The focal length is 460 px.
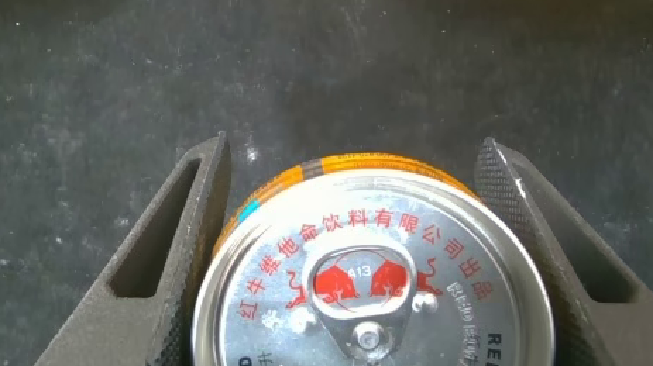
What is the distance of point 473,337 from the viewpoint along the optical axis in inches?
3.24

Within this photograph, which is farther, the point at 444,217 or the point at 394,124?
the point at 394,124

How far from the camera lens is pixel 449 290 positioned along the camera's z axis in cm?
8.3

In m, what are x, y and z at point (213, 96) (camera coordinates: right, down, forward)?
(-0.040, -0.030, 0.160)

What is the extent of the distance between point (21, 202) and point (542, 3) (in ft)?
0.645

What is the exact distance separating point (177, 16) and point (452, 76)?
98 millimetres

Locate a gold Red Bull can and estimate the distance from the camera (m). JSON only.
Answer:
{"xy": [364, 300], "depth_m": 0.083}

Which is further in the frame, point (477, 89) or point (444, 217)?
point (477, 89)

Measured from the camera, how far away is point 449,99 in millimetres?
159

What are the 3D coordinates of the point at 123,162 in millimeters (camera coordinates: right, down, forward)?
(-72, -7, 161)

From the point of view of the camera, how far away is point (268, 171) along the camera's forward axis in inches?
6.32

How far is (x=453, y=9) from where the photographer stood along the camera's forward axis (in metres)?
0.157

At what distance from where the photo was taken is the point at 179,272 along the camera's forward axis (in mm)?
87

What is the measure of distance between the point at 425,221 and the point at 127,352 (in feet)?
0.177

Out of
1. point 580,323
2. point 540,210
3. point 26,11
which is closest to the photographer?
point 580,323

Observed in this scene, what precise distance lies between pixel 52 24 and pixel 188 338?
5.24 inches

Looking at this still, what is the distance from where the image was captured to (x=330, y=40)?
0.158 m

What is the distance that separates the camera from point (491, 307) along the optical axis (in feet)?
0.269
